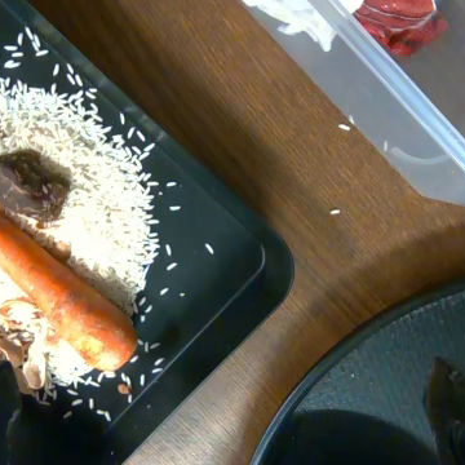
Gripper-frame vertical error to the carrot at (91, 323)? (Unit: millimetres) down: 68 mm
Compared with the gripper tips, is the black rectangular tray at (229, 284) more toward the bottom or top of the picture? top
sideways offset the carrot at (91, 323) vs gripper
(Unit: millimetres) left: 71 mm
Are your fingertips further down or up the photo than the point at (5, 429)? up
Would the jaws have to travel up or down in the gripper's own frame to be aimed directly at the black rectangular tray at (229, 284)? down
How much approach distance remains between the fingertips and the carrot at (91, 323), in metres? 0.107 m
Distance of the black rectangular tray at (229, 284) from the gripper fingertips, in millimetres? 158 mm
